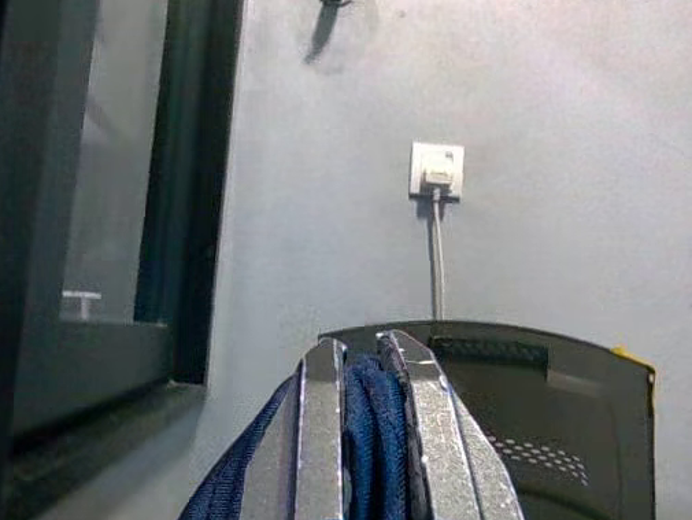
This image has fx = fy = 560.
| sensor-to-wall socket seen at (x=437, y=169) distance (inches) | 36.5 |
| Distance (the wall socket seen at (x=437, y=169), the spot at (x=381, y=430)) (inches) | 34.4 |
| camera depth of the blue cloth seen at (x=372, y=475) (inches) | 3.0 |
